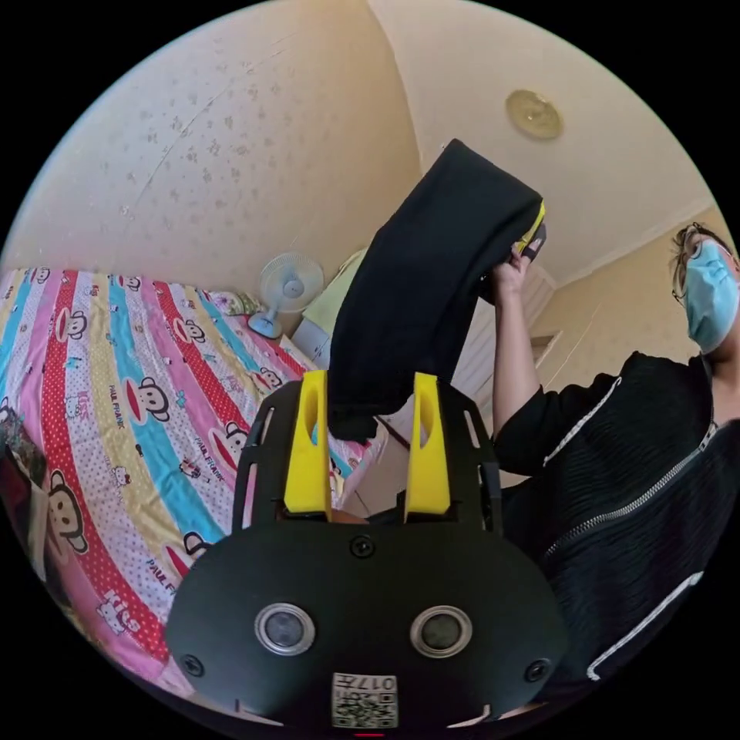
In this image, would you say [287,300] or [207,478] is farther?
[287,300]

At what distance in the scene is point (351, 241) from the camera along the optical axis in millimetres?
2214

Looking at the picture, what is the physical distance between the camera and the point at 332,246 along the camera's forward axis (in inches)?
80.47

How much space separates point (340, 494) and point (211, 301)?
151.6 cm

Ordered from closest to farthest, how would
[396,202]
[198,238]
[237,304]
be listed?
[198,238]
[237,304]
[396,202]

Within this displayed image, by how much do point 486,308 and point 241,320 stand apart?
8.849ft

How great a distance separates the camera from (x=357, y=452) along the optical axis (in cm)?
117.4

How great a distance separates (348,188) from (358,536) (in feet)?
7.687

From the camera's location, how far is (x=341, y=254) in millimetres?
2256

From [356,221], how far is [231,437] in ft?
7.673

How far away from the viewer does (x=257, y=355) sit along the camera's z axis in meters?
1.244

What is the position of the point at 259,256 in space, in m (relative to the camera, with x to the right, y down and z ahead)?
(-0.918, -0.988, 1.472)

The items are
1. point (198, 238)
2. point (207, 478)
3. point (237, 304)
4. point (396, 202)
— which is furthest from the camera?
point (396, 202)

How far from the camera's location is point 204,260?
43.78 inches

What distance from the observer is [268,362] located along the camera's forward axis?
1275 mm

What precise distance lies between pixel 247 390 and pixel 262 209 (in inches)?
51.34

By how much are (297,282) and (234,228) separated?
63.7 centimetres

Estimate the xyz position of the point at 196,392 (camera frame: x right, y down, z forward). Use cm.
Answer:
(-72.0, 6.1, 72.3)

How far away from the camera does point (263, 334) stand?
145.7 cm

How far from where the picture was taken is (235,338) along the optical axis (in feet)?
3.919

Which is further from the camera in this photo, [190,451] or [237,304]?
[237,304]

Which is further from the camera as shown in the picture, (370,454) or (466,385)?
(466,385)

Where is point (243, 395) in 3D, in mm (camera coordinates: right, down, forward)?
(-605, 81, 916)
